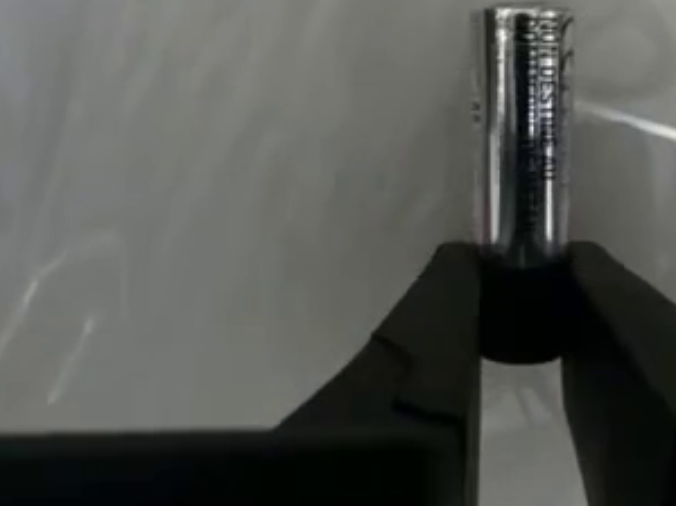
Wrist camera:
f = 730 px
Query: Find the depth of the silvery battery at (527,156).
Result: 9.6 centimeters
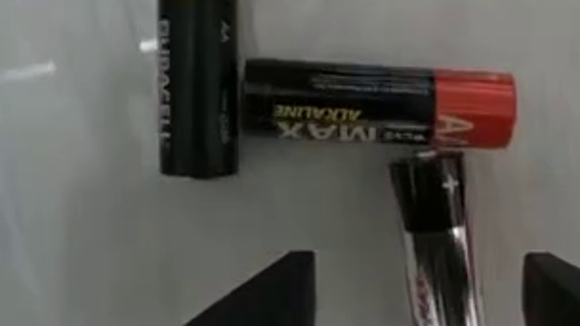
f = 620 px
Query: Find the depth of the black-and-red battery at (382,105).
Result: 10.3 centimeters
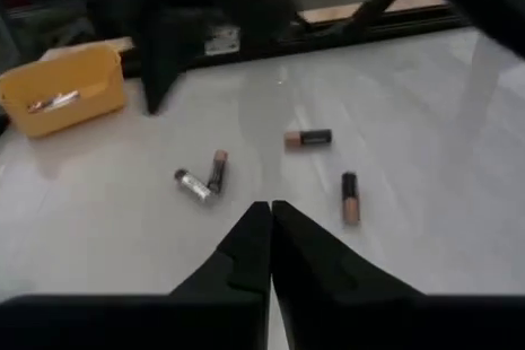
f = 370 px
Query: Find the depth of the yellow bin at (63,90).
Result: 52.4 centimeters
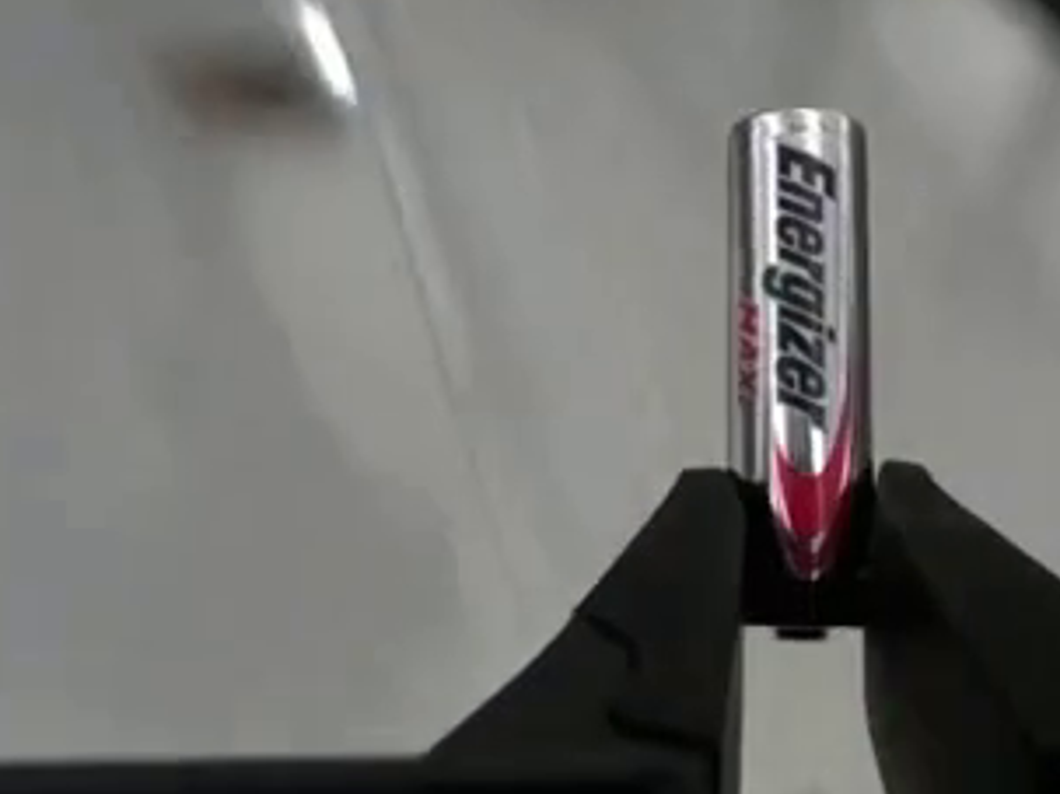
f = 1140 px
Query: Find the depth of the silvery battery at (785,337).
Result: 11.2 centimeters
